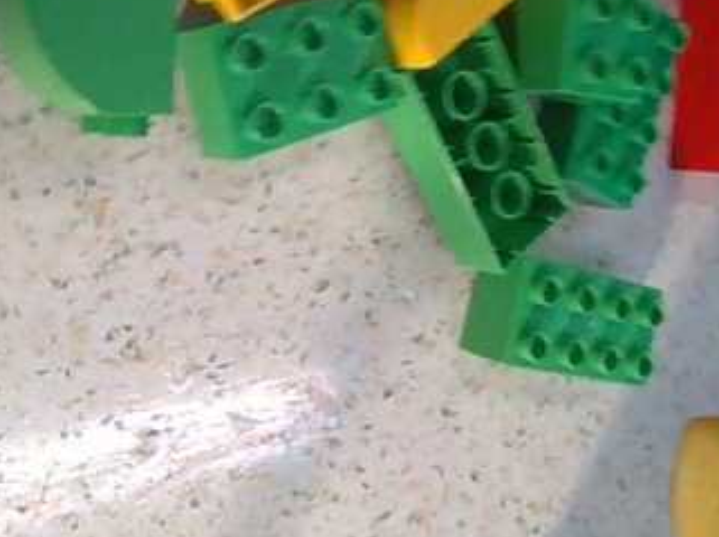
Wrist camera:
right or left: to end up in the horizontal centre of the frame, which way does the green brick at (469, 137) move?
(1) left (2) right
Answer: 1
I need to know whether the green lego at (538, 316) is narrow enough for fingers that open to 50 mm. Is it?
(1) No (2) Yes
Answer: 2
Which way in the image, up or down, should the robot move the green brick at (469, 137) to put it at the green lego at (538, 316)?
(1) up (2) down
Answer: 2
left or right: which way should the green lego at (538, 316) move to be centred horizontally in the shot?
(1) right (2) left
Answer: 2
